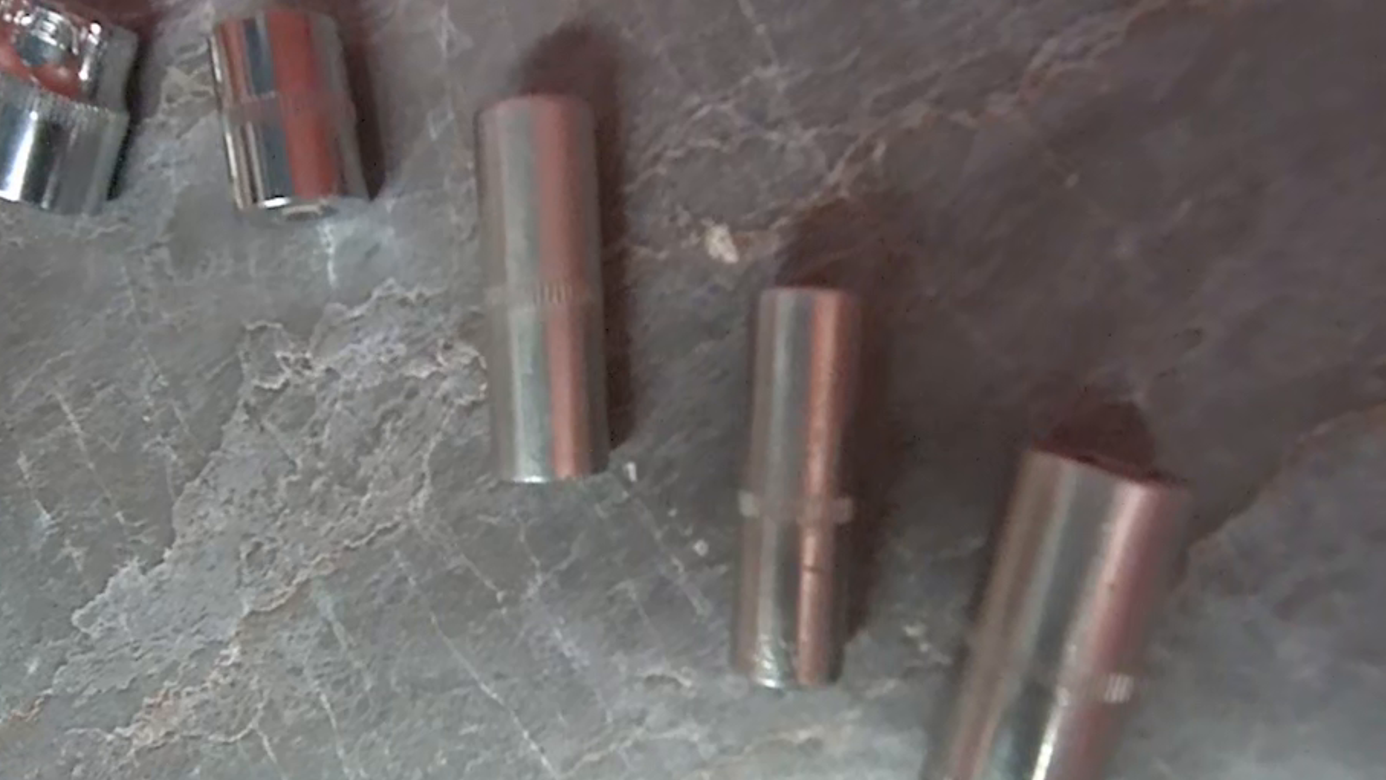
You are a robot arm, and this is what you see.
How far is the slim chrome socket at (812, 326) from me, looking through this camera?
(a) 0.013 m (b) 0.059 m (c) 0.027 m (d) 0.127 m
(d) 0.127 m
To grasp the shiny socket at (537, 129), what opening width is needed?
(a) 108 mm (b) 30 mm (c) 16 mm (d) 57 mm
(c) 16 mm
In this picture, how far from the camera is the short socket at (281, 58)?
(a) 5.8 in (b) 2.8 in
(a) 5.8 in
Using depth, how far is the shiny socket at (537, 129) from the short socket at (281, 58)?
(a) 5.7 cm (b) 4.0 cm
(b) 4.0 cm
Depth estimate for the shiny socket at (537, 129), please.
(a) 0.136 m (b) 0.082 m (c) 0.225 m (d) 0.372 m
(a) 0.136 m
